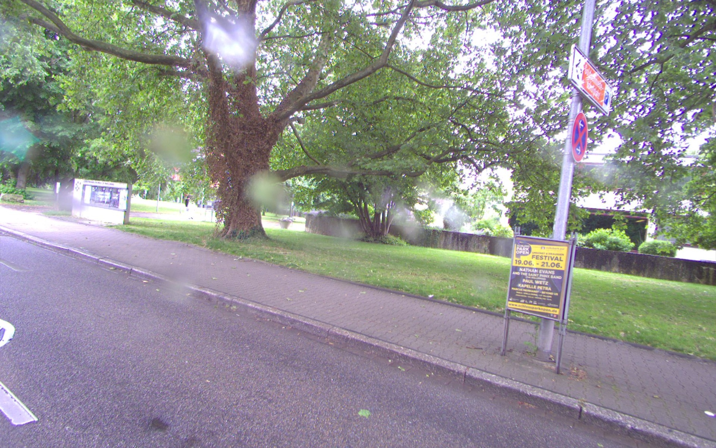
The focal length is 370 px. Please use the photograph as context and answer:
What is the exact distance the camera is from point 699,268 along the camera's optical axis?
2046 cm

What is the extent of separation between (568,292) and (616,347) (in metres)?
2.39

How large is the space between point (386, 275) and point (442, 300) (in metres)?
2.11

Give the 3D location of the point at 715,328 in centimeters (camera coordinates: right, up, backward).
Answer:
(700, -179, -725)

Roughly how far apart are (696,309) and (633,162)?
22.4 ft

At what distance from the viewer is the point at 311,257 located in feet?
37.9

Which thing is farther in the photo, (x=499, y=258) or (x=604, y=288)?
(x=499, y=258)

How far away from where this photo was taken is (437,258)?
1712 centimetres

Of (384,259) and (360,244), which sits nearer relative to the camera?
(384,259)

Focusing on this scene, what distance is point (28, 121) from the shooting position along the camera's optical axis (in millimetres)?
25919

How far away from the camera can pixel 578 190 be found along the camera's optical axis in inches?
518

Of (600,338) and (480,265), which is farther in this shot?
(480,265)

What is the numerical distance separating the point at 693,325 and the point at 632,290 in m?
6.00

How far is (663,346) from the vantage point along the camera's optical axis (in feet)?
18.9

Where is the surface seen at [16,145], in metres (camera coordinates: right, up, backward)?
(-24.43, 6.09, -26.23)

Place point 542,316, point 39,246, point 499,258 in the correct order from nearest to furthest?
point 542,316
point 39,246
point 499,258

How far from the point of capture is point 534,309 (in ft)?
14.9

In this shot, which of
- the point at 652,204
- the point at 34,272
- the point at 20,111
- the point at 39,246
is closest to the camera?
the point at 34,272

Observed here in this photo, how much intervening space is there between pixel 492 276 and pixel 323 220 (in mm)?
19367

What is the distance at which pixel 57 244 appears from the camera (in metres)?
10.3

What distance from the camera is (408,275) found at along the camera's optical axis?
982 cm

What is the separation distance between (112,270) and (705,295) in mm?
18629

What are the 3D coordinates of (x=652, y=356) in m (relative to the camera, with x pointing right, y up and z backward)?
(4.31, -1.74, -5.41)
